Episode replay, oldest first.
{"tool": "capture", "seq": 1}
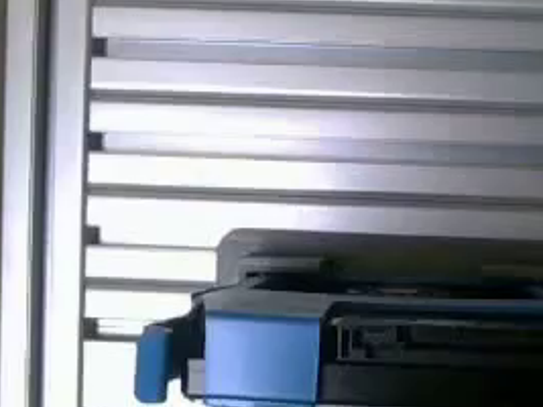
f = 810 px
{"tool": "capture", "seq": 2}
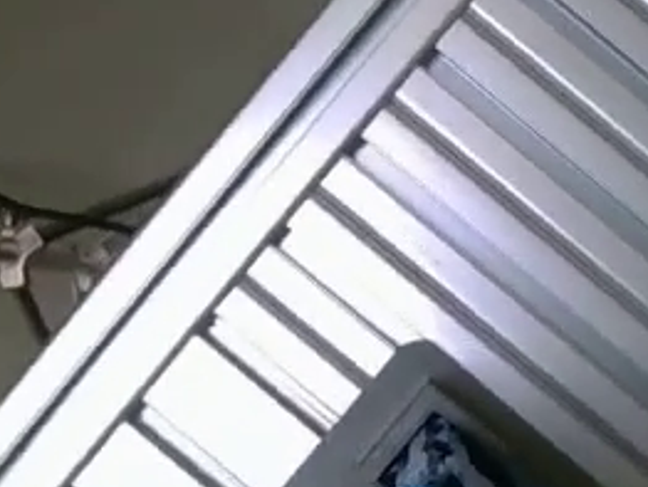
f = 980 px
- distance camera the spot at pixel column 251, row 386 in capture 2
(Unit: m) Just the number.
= 0.336
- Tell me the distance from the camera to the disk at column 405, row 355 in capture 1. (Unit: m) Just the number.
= 0.180
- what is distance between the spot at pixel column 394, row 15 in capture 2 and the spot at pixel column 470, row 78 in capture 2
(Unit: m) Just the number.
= 0.034
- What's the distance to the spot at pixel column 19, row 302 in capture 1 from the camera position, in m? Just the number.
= 0.354
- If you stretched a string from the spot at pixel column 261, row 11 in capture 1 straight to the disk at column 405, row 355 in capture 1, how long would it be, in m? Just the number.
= 0.203
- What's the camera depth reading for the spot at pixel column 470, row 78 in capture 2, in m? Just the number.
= 0.342
